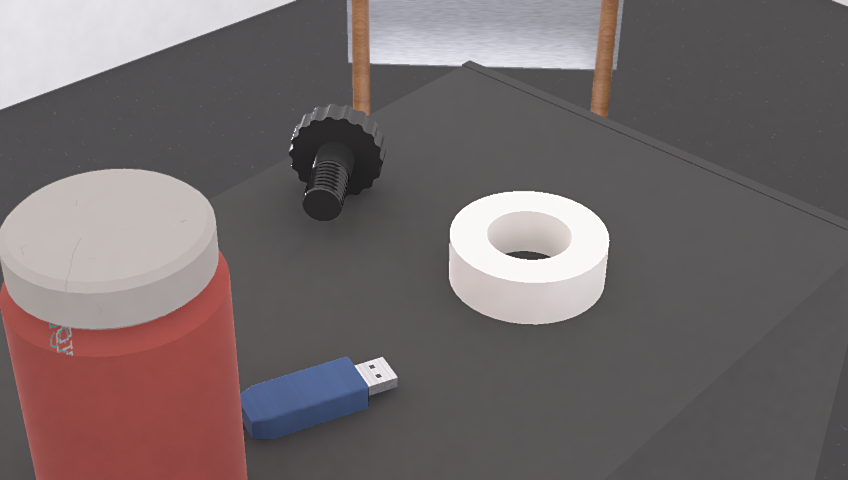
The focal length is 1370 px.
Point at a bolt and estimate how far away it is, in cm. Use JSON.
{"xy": [335, 157], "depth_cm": 54.3}
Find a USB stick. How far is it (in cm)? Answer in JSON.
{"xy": [313, 396], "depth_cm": 45.3}
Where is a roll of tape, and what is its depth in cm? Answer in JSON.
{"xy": [523, 280], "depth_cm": 49.1}
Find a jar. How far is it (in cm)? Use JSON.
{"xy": [122, 330], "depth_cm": 34.3}
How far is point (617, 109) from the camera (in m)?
3.303
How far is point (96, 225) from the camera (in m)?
0.352
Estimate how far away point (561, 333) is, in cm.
49.7
